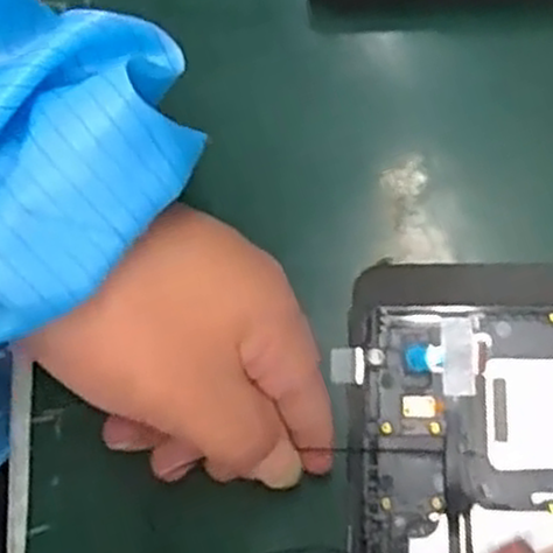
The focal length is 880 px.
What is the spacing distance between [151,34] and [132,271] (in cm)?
6.3

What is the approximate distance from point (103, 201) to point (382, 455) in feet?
0.380

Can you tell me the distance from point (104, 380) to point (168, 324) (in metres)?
0.021

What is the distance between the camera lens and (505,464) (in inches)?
10.33

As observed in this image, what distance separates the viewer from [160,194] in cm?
21.9

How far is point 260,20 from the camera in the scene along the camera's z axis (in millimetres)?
338

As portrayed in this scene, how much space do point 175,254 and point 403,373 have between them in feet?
0.271

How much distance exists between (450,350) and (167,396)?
3.49 inches

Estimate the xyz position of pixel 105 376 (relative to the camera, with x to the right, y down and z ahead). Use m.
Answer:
(-0.043, 0.025, 0.235)

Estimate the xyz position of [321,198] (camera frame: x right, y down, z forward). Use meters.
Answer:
(0.017, -0.029, 0.329)

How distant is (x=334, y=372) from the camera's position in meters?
0.278

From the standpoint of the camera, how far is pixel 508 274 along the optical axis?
27.9cm

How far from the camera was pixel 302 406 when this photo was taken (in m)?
0.269

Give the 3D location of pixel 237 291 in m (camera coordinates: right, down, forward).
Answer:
(-0.010, 0.004, 0.242)

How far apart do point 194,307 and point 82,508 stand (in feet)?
0.344

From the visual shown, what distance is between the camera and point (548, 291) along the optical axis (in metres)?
0.275

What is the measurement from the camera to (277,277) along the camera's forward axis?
25.2cm

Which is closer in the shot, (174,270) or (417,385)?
(174,270)

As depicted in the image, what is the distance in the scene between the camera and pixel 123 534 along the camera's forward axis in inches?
11.96
